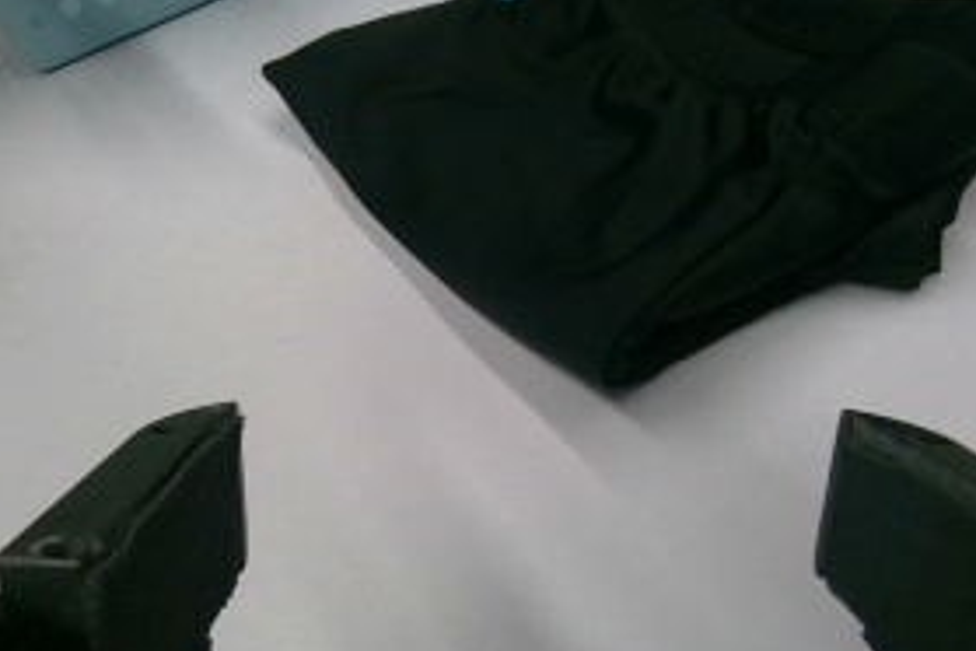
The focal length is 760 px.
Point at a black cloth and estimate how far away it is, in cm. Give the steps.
Position in the image: (652, 148)
Edges: (348, 178), (970, 178)
Size in pixels = 970 − 348 = 622 px
Actual size ≈ 18.5 cm
Depth = focal length × actual size ÷ size in pixels = 760 × 18.5 ÷ 622 = 22.6 cm
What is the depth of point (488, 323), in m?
0.225
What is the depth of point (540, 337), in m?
0.197
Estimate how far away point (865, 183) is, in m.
0.196
